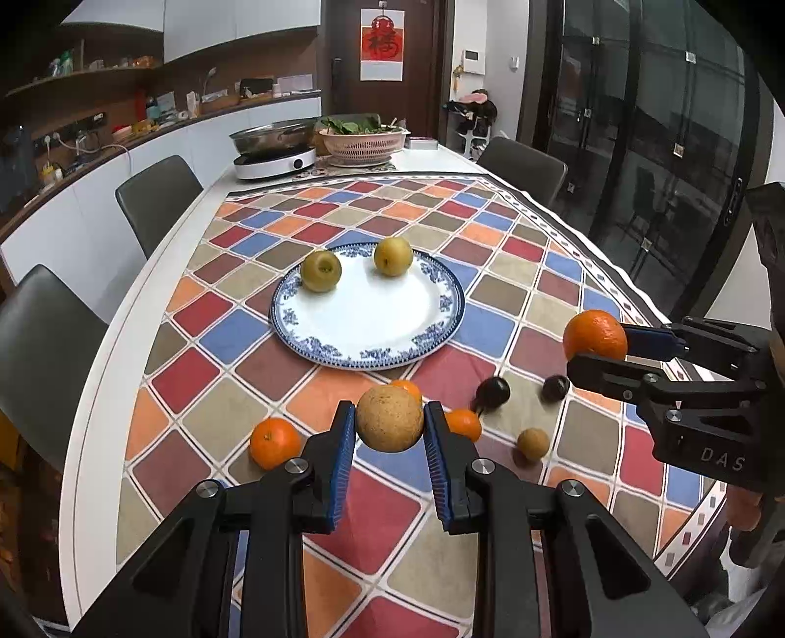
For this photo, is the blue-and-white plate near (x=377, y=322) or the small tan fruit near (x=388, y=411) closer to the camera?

The small tan fruit.

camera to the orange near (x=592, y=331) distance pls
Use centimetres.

13 centimetres.

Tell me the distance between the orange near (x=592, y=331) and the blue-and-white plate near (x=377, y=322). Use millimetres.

224 millimetres.

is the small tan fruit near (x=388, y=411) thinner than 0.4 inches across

No.

